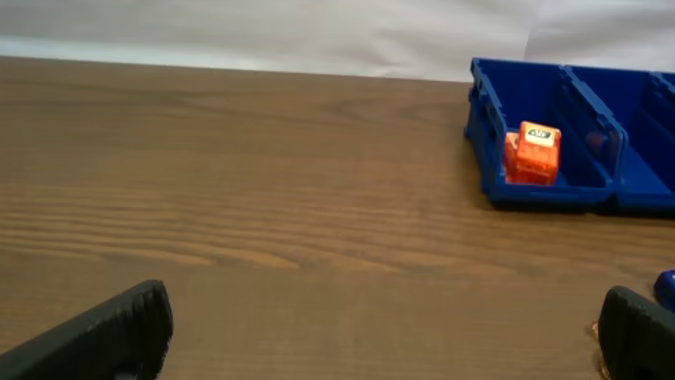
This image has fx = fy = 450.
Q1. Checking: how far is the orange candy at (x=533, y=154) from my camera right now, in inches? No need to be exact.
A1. The depth is 15 in.

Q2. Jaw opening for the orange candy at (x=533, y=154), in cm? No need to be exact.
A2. Around 5 cm across.

